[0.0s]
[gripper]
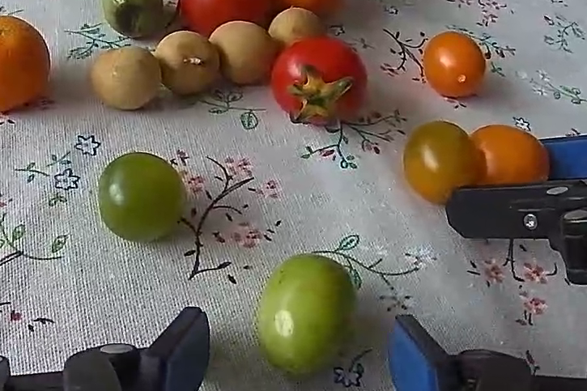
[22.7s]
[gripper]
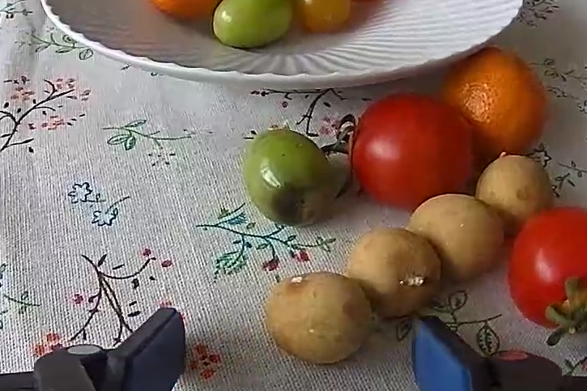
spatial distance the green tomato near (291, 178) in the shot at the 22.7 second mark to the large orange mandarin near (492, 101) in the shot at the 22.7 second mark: 7.3 cm.
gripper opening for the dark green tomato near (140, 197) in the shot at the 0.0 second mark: 2.7 cm.
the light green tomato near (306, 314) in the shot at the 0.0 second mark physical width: 2.5 cm.
